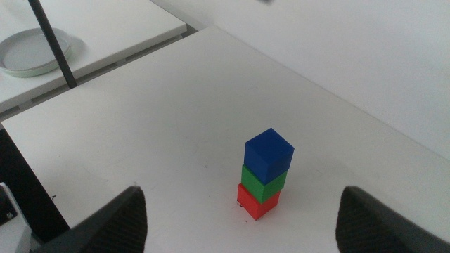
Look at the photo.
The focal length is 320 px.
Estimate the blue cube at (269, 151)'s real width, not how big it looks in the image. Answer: 7 cm
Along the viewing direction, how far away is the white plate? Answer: 80 cm
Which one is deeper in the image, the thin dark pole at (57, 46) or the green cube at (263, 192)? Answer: the thin dark pole
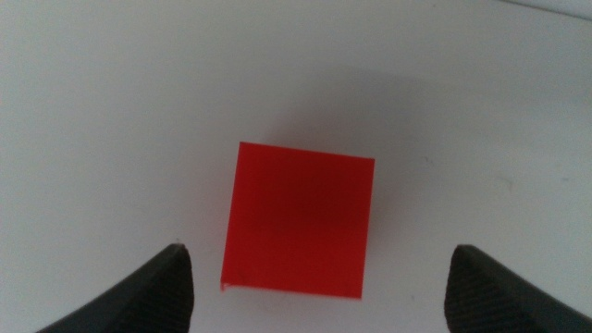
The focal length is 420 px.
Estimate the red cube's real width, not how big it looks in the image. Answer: 5 cm
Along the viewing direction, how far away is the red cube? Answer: 15 cm
